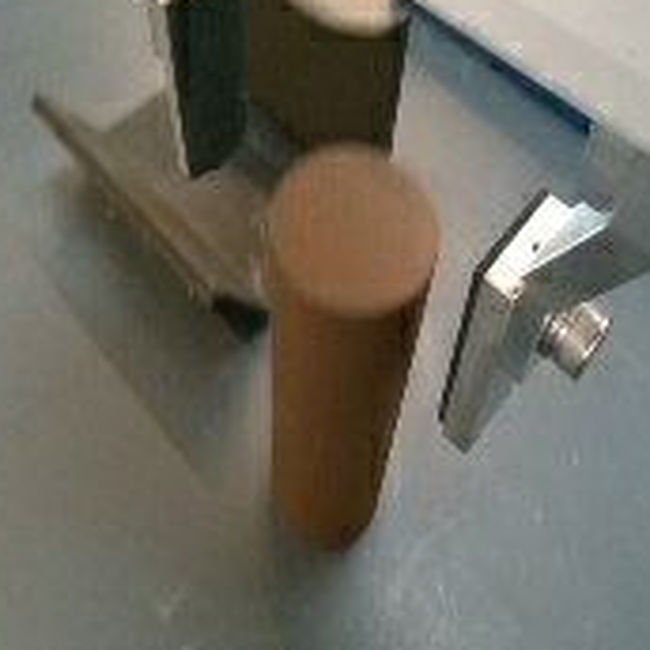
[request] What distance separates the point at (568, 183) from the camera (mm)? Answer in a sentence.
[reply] The point at (568, 183) appears at a camera distance of 303 mm.
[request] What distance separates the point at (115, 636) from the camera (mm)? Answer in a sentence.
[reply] The point at (115, 636) appears at a camera distance of 186 mm.
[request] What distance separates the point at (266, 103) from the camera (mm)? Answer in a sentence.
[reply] The point at (266, 103) appears at a camera distance of 306 mm.
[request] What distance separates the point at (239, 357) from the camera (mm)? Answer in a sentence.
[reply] The point at (239, 357) appears at a camera distance of 242 mm.
